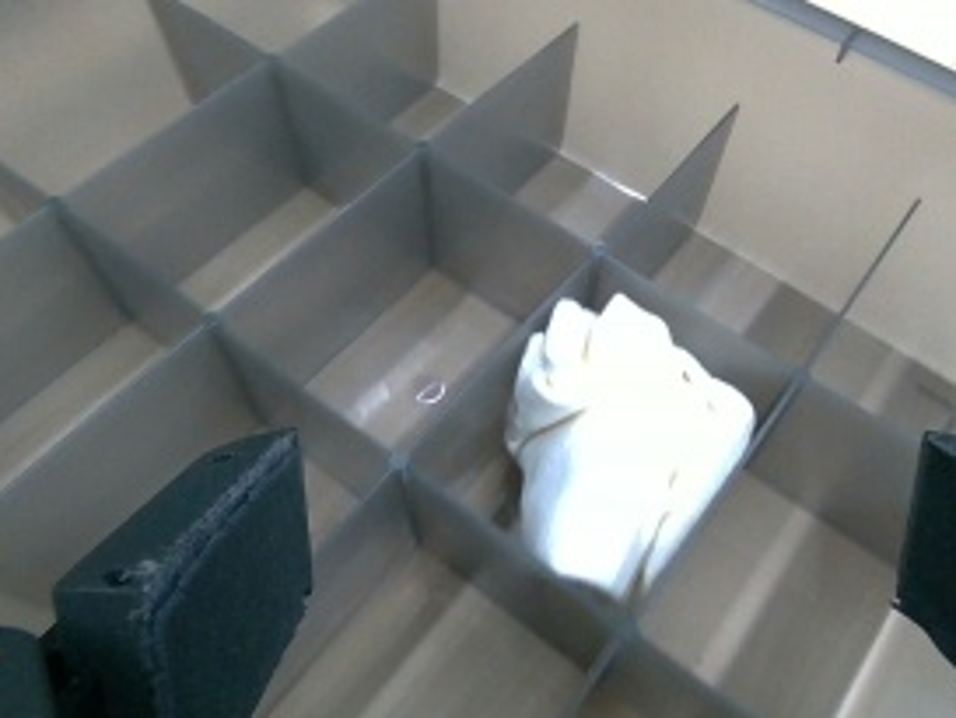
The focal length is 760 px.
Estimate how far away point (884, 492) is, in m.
0.190
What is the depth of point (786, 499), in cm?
21.8
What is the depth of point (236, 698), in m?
0.077
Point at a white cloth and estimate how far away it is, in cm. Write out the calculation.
Location: (628, 429)
Edge pixels: (518, 383), (702, 510)
Size in the image = sqrt((702 - 518)**2 + (510 - 383)**2) = 224 px
Physical size ~ 5.2 cm
Depth = focal length * physical size / size in the image = 760 * 5.2 / 224 = 17.6 cm
